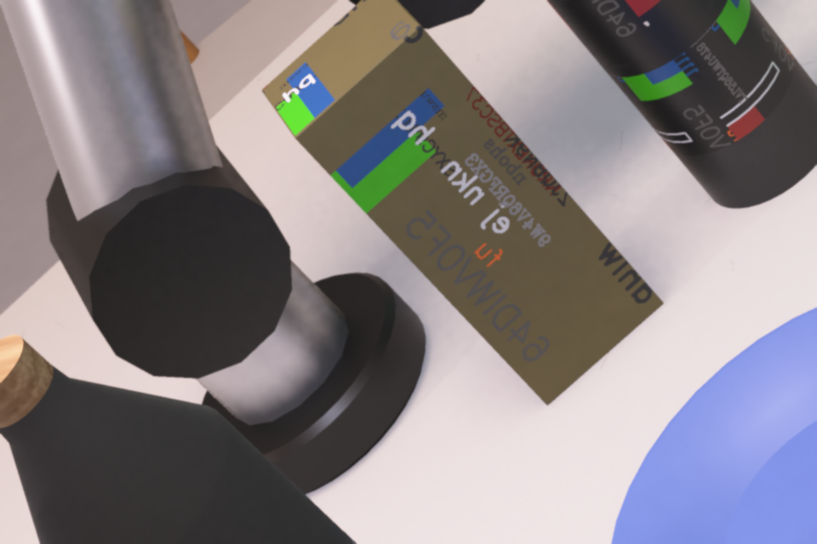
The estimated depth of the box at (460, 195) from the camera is 44.5 inches.
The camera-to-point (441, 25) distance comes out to 61.0 inches.
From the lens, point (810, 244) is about 45.0 inches away.
